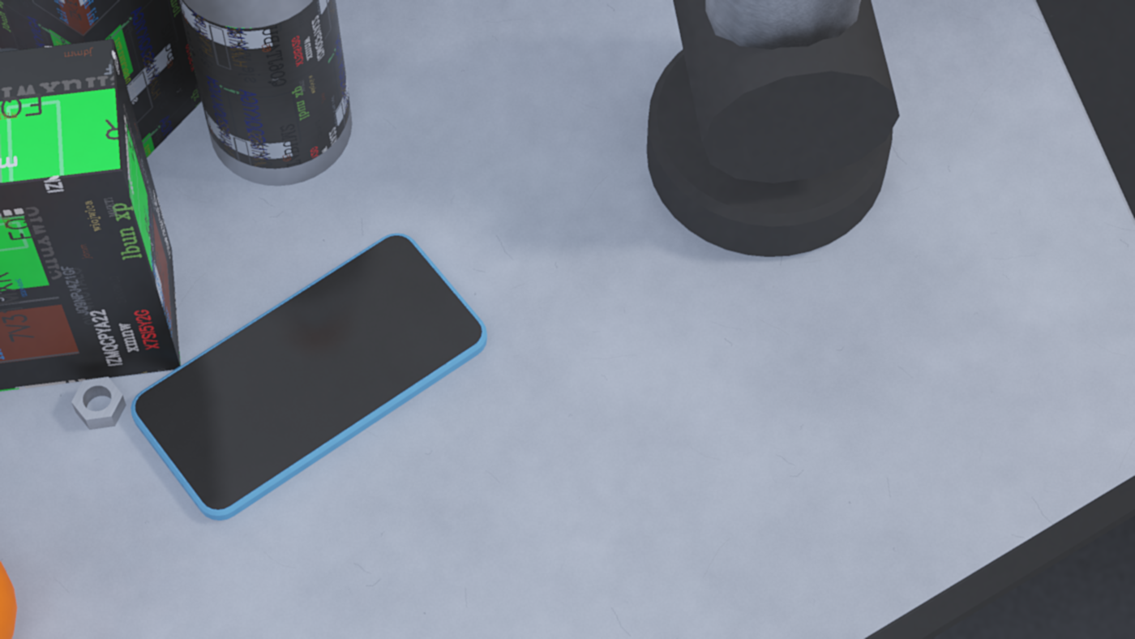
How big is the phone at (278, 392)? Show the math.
Real size ≈ 14.8 cm
Edge pixels: (167, 466), (447, 281)
Size in pixels = √((447 − 167)² + (466 − 281)²) = 336 px
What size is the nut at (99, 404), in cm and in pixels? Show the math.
Real size ≈ 2.4 cm
Edge pixels: (82, 382), (115, 424)
Size in pixels = √((115 − 82)² + (424 − 382)²) = 53 px
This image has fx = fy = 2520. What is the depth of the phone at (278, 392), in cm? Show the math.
Distance = focal length × real size / size in pixels = 2520 × 14.8 / 336 = 111.0 cm
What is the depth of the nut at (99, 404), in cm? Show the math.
Distance = focal length × real size / size in pixels = 2520 × 2.4 / 53 = 114.1 cm
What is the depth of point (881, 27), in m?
1.194
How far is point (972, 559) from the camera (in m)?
1.064
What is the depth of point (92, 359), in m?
1.088
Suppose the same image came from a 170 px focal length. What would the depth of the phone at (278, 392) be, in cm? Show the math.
Distance = focal length × real size / size in pixels = 170 × 14.8 / 336 = 7.5 cm
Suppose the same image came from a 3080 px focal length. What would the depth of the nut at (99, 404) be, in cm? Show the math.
Distance = focal length × real size / size in pixels = 3080 × 2.4 / 53 = 139.5 cm
